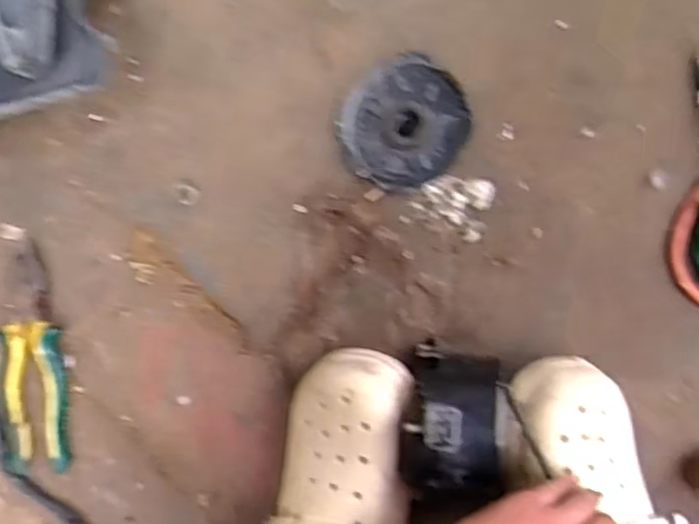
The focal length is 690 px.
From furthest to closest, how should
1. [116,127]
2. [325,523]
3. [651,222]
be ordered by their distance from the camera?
[116,127], [651,222], [325,523]

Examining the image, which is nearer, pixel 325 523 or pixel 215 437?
pixel 325 523

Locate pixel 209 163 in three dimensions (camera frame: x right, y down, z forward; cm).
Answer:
(-11.4, -7.9, 58.8)

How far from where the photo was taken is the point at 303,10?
0.58 meters

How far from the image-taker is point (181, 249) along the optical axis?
591 millimetres

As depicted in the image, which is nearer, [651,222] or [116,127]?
[651,222]

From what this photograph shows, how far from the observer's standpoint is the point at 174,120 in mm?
592

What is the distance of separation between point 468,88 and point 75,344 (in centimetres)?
39.0

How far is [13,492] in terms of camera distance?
59.8 cm

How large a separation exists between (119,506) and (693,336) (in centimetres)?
49.8

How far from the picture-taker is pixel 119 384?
1.959ft

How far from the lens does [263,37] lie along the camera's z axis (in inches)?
22.92

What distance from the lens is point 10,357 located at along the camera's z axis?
1.927 ft

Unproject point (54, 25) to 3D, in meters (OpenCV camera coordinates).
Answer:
(-0.203, -0.162, 0.519)

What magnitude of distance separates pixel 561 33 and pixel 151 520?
526 mm

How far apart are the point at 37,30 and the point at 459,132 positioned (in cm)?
30.8

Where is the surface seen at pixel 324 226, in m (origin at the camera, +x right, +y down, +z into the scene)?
(-0.020, -0.028, 0.578)

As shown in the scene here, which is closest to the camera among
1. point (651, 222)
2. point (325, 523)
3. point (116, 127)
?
point (325, 523)

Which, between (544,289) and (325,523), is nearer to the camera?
(325,523)

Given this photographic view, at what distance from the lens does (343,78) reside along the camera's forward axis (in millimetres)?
575

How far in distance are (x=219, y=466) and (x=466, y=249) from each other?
27.7 cm

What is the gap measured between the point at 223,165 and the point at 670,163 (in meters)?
0.36

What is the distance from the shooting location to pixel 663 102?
542 mm
